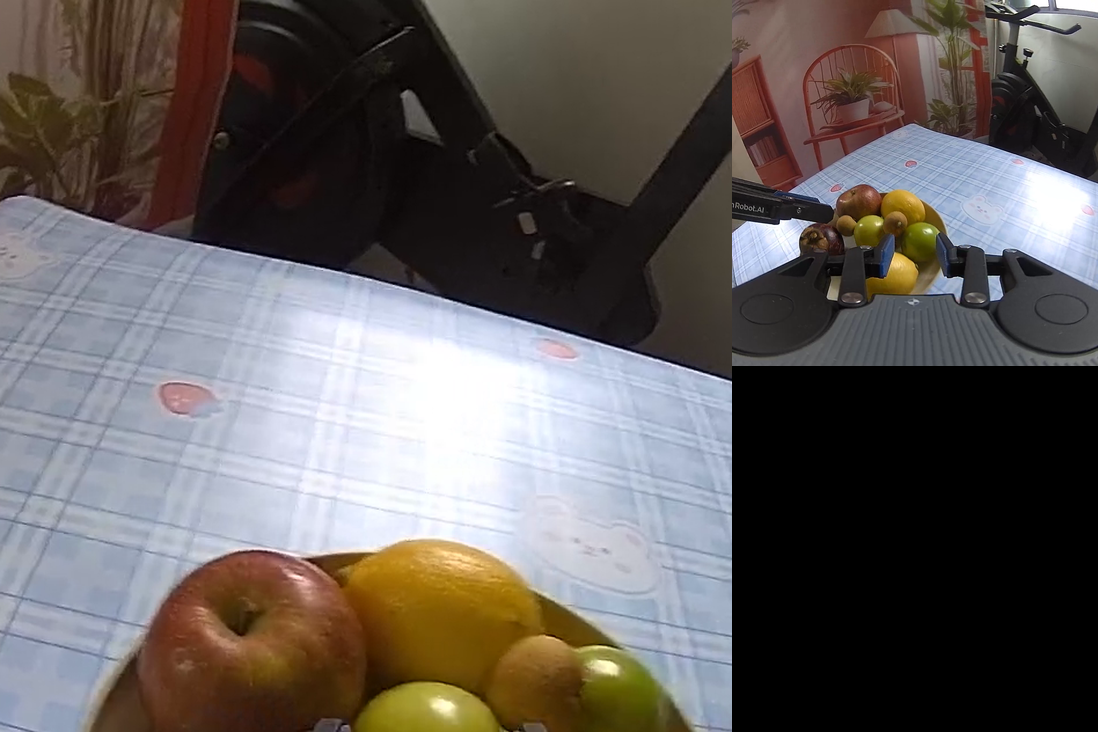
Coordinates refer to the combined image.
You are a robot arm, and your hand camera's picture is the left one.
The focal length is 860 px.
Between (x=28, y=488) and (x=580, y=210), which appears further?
(x=580, y=210)

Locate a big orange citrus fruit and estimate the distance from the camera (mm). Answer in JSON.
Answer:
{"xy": [437, 609], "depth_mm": 232}

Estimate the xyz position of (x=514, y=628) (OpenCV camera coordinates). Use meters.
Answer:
(0.042, 0.073, 0.232)

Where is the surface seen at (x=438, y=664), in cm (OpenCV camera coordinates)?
(1.9, 8.1, 22.7)

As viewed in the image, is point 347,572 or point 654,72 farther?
point 654,72

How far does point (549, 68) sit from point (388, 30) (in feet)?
1.01

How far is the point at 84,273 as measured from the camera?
44.7cm

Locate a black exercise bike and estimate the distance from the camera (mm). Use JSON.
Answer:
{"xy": [440, 73], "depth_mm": 1034}

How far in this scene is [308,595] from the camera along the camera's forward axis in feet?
0.71

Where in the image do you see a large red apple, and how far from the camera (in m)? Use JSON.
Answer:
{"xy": [249, 657], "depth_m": 0.198}

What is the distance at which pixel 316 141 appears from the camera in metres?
1.14

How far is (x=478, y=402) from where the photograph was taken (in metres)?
0.41

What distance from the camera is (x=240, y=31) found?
1.10 metres

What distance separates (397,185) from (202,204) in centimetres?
28.9

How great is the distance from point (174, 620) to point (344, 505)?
0.434 ft

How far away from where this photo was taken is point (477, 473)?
36.8cm

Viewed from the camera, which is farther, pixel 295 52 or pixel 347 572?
pixel 295 52

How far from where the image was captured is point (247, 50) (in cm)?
111.3

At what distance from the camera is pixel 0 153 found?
2.651ft

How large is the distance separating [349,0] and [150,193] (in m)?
0.34
